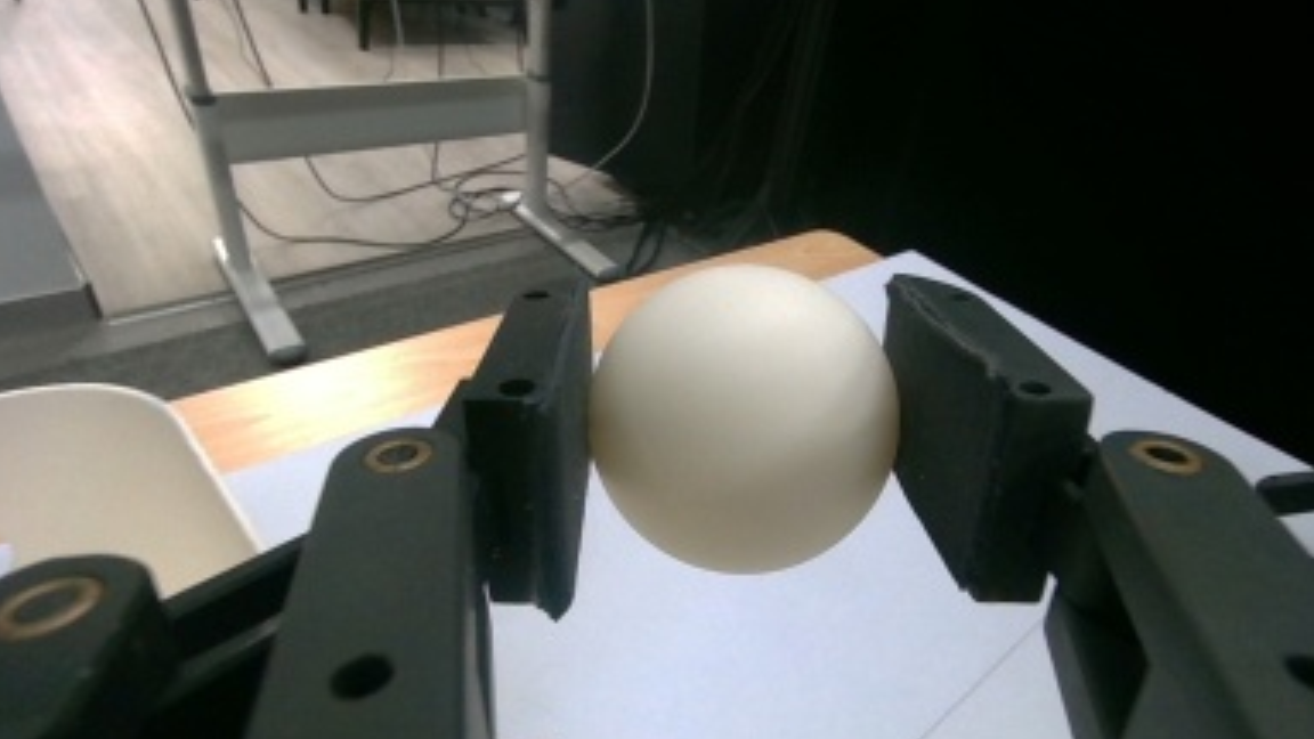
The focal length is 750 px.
Query: Would you mind estimating how wide the white ball is (centimetres)? Reply in plain English.
Result: Width-wise, the white ball comes in at 4.4 cm.
Query: Report the depth value at the white ball. I need it in centimetres. Reply in plain English.
Result: The depth of the white ball is 10.1 cm.
